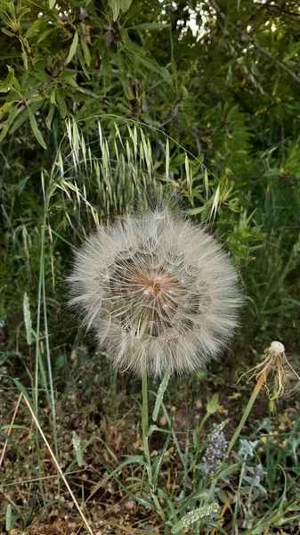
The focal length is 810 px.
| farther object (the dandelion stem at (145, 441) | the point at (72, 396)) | the point at (72, 396) |
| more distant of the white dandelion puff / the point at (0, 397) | the point at (0, 397) |
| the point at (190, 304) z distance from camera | 457 millimeters |
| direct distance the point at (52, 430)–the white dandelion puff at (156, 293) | 151 millimeters |
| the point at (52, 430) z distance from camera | 544 millimeters |
